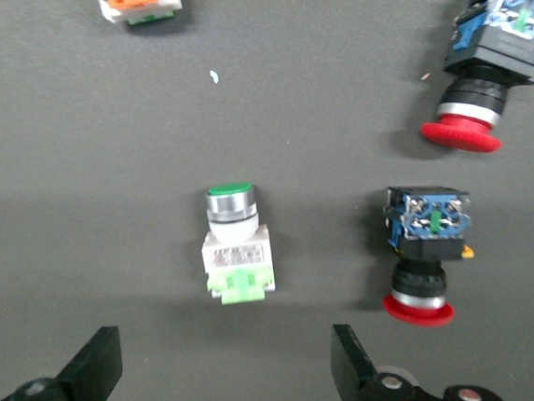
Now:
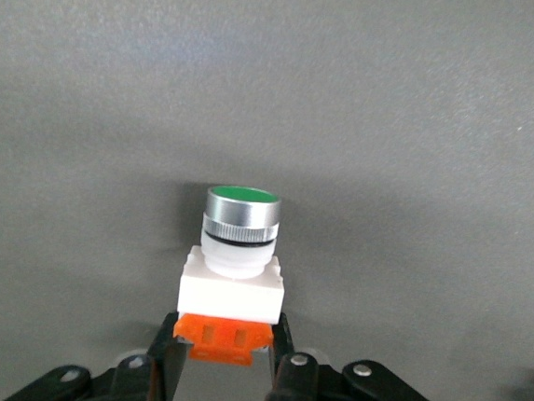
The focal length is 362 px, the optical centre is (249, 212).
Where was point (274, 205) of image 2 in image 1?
moved
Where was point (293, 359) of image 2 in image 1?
on the gripper
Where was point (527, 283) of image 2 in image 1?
out of view
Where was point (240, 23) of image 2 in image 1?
out of view
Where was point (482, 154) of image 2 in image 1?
out of view
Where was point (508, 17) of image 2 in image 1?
out of view
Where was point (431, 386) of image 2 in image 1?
[350, 43]
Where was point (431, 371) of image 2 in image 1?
[345, 26]
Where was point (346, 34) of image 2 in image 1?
out of view
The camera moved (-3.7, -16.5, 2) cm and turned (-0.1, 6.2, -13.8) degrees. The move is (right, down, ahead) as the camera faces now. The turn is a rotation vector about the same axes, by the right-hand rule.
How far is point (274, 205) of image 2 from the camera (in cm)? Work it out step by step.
In image 1: it moved, so can't triangulate
Estimated depth: about 13.1 cm
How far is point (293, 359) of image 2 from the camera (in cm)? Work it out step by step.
In image 1: it moves with the camera, so can't triangulate
Estimated depth: about 11.7 cm
